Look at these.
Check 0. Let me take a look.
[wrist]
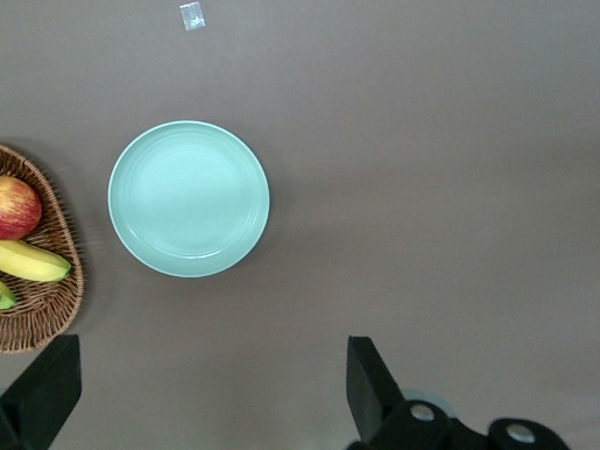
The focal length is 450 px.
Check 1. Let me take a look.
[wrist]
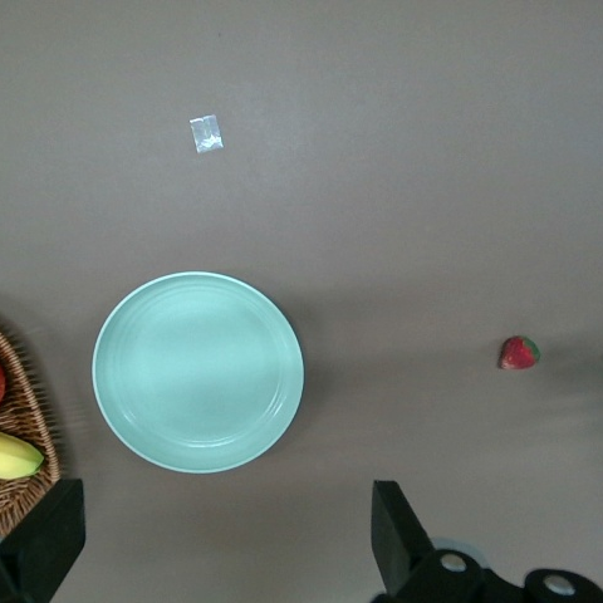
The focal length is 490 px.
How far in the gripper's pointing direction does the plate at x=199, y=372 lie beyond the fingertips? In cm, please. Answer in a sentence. The along-axis distance from the fingertips to the plate at x=199, y=372 works out to 31.3 centimetres.
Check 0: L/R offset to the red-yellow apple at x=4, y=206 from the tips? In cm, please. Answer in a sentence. Lining my fingers up with the red-yellow apple at x=4, y=206 takes a sideways move of 25.9 centimetres to the left.
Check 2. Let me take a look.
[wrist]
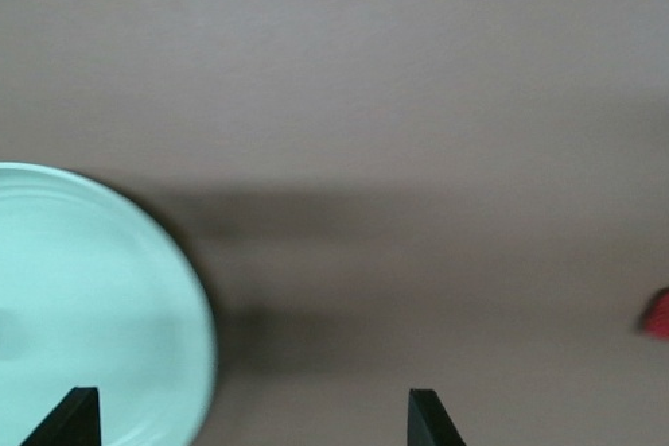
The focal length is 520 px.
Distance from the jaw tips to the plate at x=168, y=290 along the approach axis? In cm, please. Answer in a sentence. The fingertips would come level with the plate at x=168, y=290 after a forward move of 12.0 centimetres.
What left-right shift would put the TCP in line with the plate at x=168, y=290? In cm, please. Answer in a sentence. To line the gripper up with the plate at x=168, y=290, it needs to move 5.5 centimetres to the left.
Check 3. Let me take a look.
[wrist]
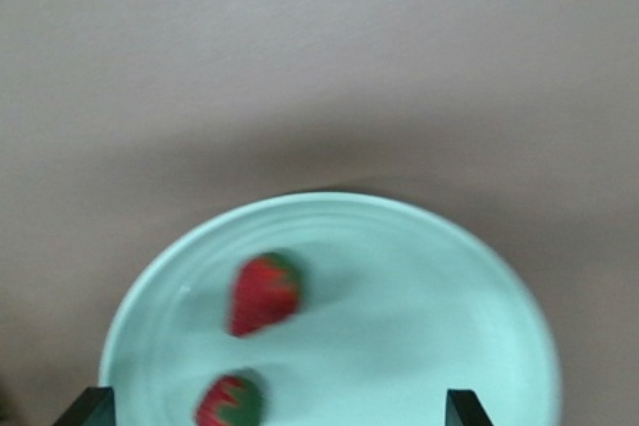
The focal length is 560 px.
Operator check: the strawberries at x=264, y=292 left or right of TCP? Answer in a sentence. To grasp the strawberries at x=264, y=292, the jaws have to slide left.
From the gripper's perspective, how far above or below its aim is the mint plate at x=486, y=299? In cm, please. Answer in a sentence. In the wrist view, the vertical jog that puts the tool tip in line with the mint plate at x=486, y=299 is 0.7 centimetres up.
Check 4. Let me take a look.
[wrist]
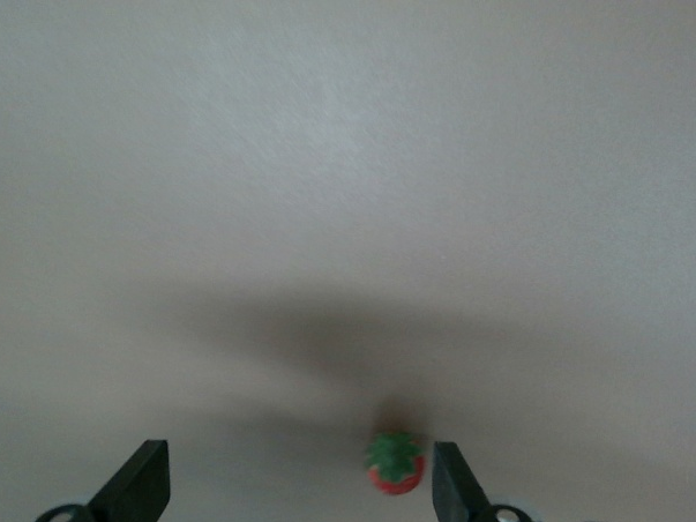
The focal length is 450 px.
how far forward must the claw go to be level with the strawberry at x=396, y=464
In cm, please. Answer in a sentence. The fingertips would come level with the strawberry at x=396, y=464 after a forward move of 7.3 centimetres.
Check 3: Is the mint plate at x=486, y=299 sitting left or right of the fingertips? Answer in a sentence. To center on the mint plate at x=486, y=299, the arm must translate right.
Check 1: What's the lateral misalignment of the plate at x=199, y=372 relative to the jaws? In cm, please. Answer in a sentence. Compared with the fingertips, the plate at x=199, y=372 sits off to the side by 5.0 centimetres to the left.
